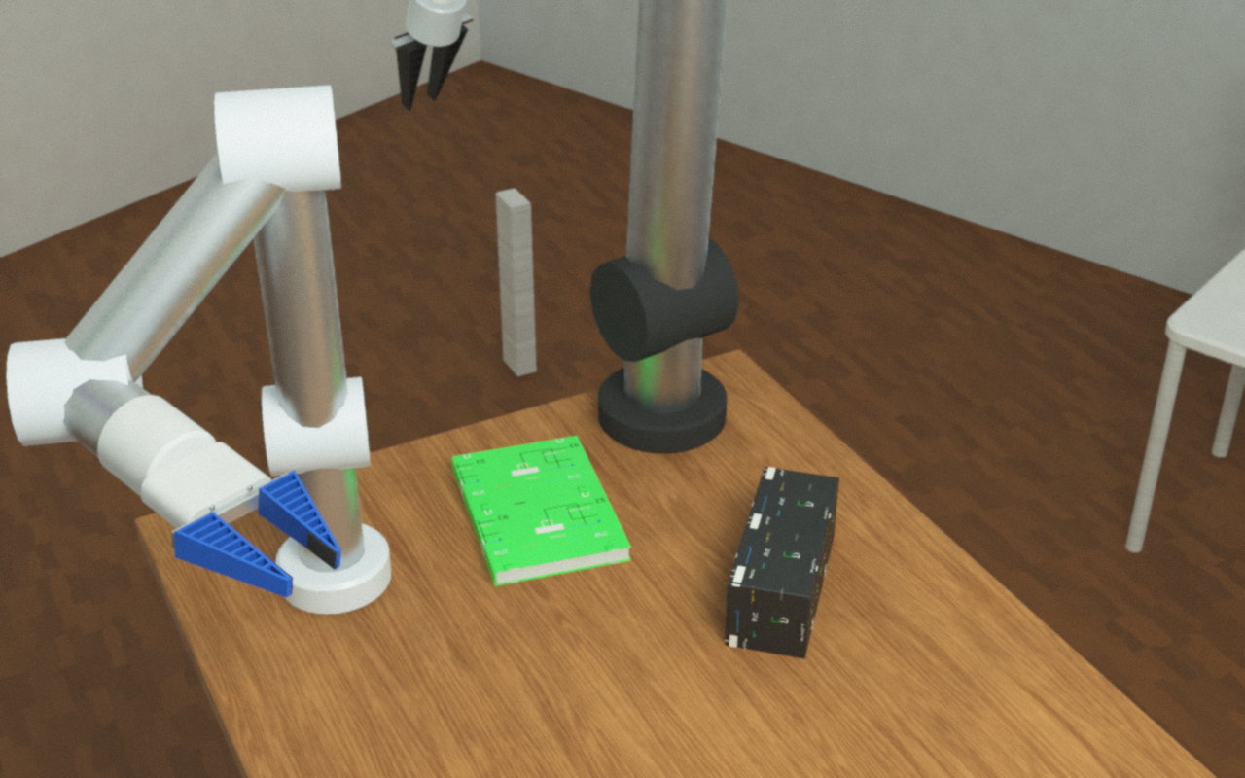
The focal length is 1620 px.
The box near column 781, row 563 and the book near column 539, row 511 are 0.3 m apart.
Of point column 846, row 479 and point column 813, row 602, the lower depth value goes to point column 813, row 602.
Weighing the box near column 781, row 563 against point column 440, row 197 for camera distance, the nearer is the box near column 781, row 563.
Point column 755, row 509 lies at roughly 1.5 m from the camera.
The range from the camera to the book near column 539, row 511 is 1.6 m.
